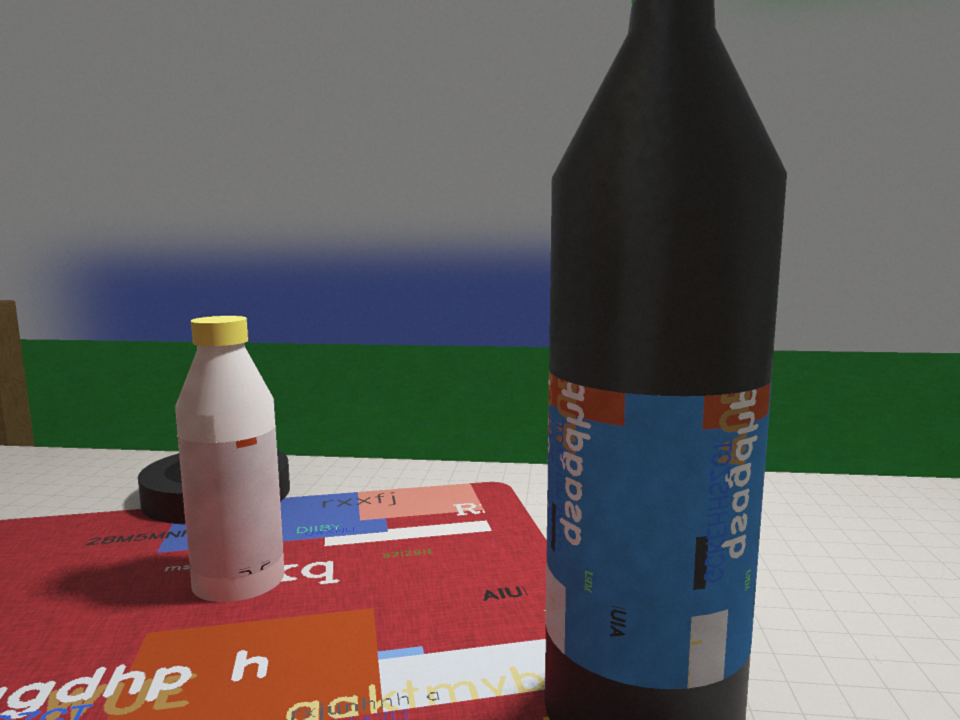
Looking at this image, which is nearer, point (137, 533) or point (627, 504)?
point (627, 504)

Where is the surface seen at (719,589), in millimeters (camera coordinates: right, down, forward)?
(90, 86, 263)

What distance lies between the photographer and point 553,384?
28.1 cm

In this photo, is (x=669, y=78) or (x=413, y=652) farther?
(x=413, y=652)

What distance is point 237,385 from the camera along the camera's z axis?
1.289 feet

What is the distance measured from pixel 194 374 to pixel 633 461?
259 mm

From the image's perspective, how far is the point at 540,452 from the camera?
8.479 feet

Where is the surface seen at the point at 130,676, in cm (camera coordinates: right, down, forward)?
(-17.0, 15.4, 34.0)

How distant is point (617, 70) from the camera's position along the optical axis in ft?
0.839

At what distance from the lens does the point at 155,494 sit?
0.514 m

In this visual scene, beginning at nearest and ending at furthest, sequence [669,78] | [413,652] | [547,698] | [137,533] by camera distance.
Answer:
[669,78]
[547,698]
[413,652]
[137,533]

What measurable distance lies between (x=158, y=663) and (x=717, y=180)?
0.340 m

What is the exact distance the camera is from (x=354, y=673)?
341 millimetres

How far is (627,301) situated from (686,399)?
40mm

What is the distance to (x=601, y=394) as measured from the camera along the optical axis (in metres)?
0.256

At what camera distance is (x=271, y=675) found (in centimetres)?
34.0

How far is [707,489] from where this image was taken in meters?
0.253

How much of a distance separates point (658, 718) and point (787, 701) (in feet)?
0.293

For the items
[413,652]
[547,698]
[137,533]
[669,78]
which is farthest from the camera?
[137,533]

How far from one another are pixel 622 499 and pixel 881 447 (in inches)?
109.70

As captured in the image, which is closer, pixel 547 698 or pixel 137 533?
pixel 547 698

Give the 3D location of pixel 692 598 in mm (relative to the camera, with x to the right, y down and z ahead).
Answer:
(79, 89, 260)

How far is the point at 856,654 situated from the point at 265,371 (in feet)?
12.987
